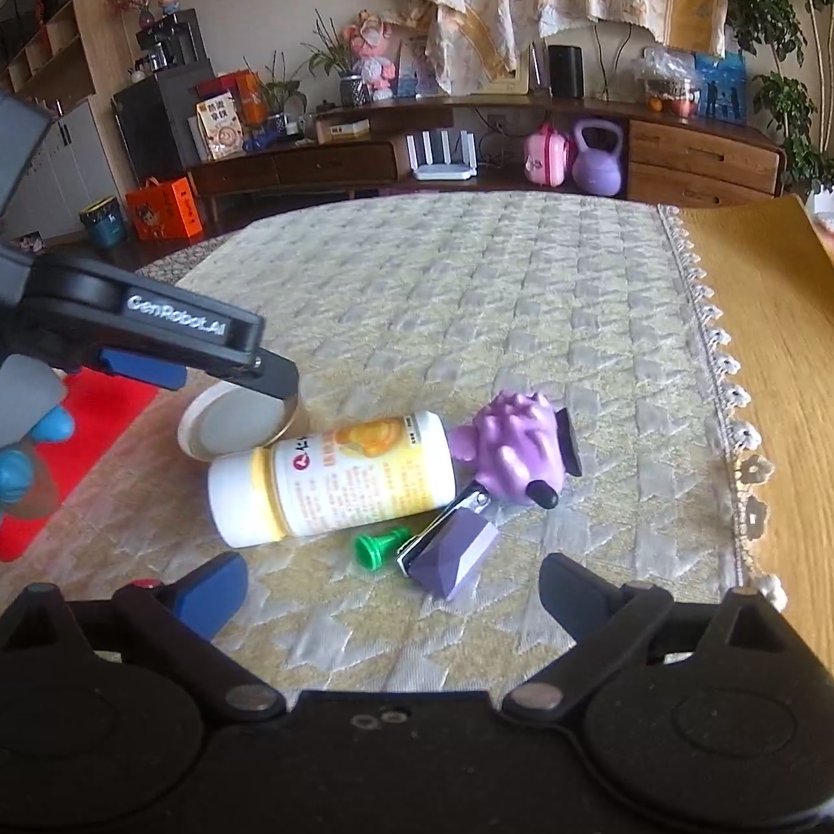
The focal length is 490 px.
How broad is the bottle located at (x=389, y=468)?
4.2 cm, roughly.
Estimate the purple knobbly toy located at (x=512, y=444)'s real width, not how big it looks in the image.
That'd be about 4.3 cm.
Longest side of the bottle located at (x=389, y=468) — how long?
It's 10.5 cm long.
